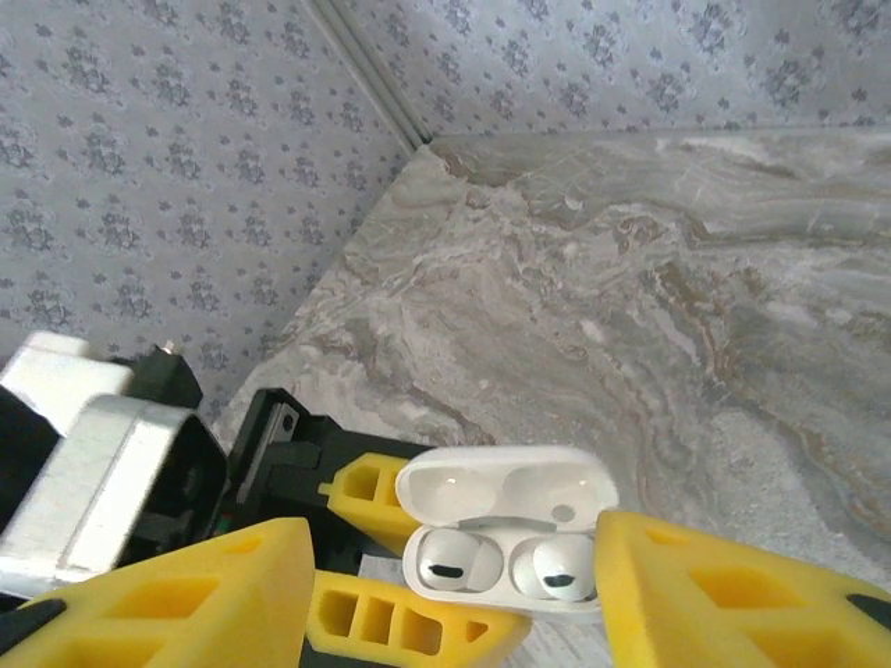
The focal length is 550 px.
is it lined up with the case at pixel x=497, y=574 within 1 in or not no
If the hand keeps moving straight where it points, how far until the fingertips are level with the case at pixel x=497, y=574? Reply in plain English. In the gripper's forward direction, the gap from the tips to the case at pixel x=497, y=574 measures 1.3 in.
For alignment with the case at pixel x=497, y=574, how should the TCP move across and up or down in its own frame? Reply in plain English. Aligning the claw with the case at pixel x=497, y=574 in the gripper frame takes 0.5 in right and 1.8 in down.
